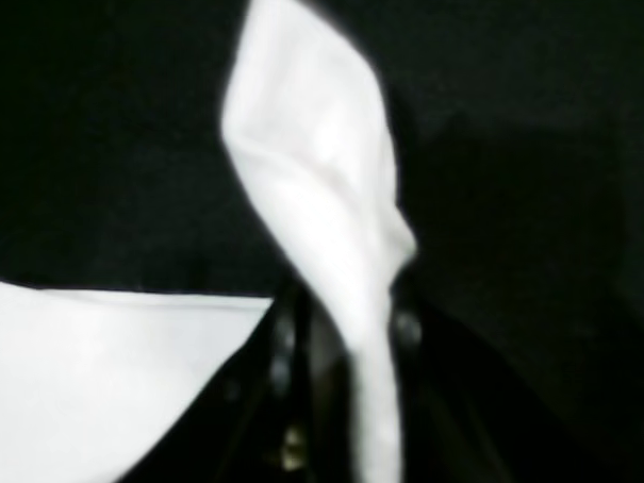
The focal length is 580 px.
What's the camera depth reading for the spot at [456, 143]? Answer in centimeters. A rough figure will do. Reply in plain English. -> Looking through the camera, the spot at [456, 143] is about 12 centimeters away.
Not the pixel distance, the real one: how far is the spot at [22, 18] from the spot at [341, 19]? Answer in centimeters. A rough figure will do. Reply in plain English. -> The estimated distance from the spot at [341, 19] to the spot at [22, 18] is 6 centimeters.
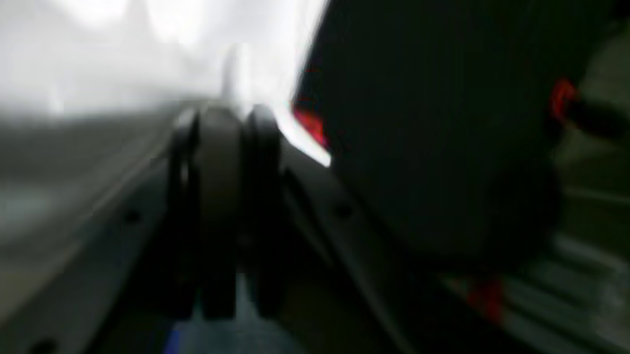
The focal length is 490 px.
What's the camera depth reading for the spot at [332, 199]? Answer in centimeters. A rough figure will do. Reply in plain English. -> Looking through the camera, the spot at [332, 199] is about 8 centimeters away.
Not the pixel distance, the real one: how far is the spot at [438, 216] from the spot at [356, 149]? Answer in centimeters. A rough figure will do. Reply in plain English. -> The estimated distance from the spot at [356, 149] to the spot at [438, 216] is 13 centimeters.
